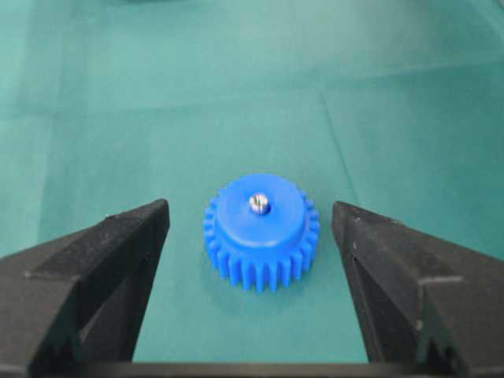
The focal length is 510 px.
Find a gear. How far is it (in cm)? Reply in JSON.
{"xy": [261, 231], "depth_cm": 32.5}
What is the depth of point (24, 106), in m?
0.464
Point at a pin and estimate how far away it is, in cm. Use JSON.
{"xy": [261, 204], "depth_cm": 33.1}
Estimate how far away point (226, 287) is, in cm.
35.0
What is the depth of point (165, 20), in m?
0.538
